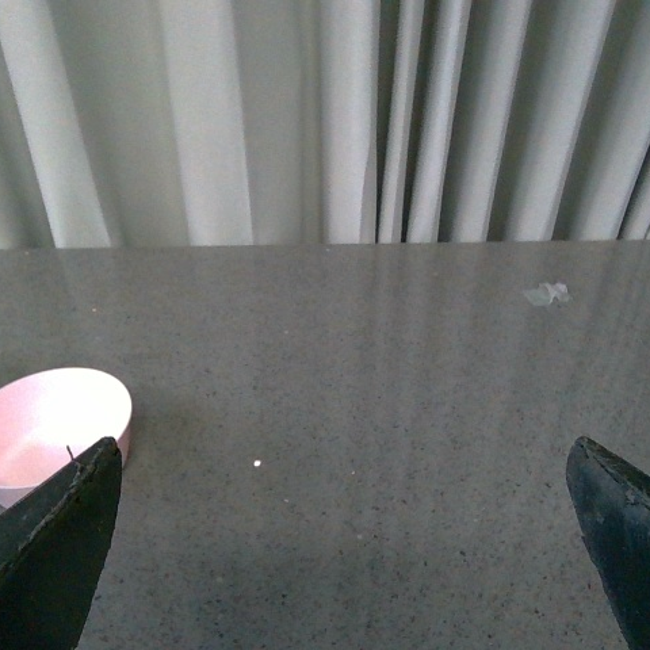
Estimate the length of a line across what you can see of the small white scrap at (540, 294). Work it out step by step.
Real span ≈ 5.3 cm
Opposite edges: (524, 294), (569, 294)
Span in the image = 569 - 524 = 45 px
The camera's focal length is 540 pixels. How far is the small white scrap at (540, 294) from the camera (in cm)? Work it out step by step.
Distance from the camera = focal length · real span / span in the image = 540 · 5.3 / 45 = 63.6 cm
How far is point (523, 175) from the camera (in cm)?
69.1
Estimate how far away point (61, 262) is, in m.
0.71
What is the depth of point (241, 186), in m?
0.69
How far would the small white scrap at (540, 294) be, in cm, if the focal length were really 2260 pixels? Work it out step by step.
Distance from the camera = focal length · real span / span in the image = 2260 · 5.3 / 45 = 266.2 cm
